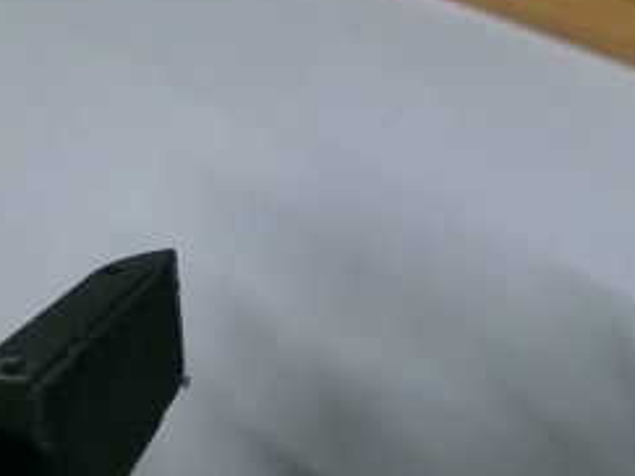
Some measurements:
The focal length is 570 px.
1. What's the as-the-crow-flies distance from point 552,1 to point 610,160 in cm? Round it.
7 cm
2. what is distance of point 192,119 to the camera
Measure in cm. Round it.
18 cm
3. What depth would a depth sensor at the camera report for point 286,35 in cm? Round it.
20 cm
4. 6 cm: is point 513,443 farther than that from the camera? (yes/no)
Yes
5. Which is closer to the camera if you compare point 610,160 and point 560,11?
Point 610,160
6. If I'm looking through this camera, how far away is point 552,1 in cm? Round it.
19 cm
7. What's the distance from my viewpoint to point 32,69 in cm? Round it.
20 cm
